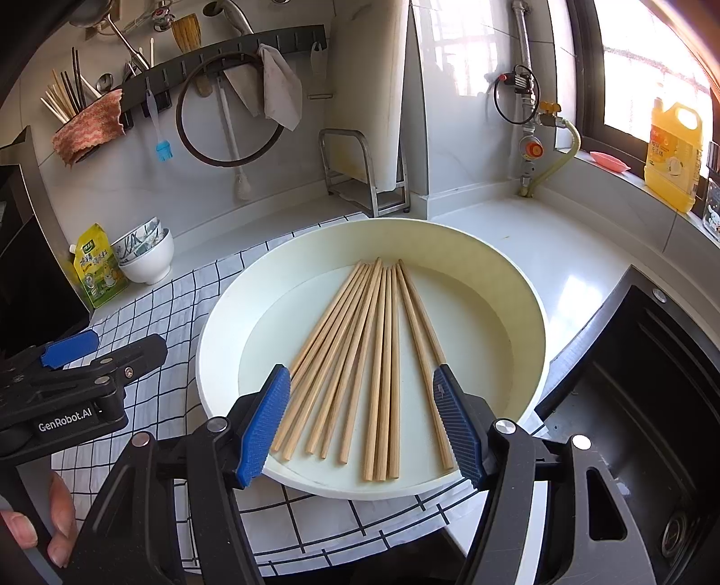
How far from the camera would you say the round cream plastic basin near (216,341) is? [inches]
It's roughly 8.9 in from the lens.

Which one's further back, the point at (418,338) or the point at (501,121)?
The point at (501,121) is the more distant one.

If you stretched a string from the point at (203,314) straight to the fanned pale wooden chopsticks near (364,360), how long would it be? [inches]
I'd say 10.3 in.

